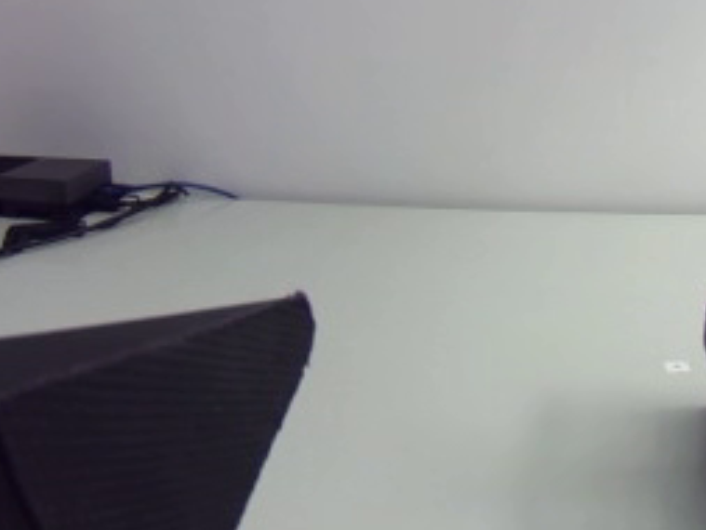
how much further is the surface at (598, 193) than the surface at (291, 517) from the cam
43.9 cm

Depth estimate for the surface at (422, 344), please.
48.9 cm

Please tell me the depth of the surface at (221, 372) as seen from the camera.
8.5 cm

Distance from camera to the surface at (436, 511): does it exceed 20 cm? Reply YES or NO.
YES

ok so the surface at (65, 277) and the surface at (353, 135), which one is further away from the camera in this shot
The surface at (353, 135)

